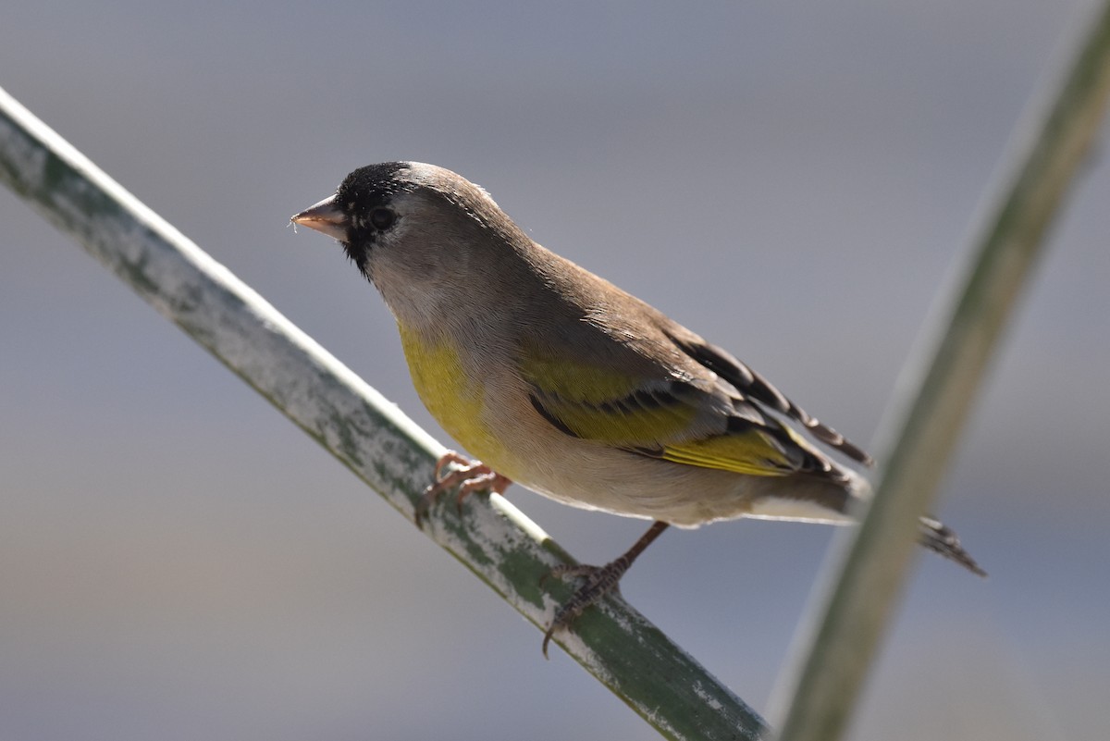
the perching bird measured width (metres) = 0.034
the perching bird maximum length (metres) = 0.112
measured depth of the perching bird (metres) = 0.266
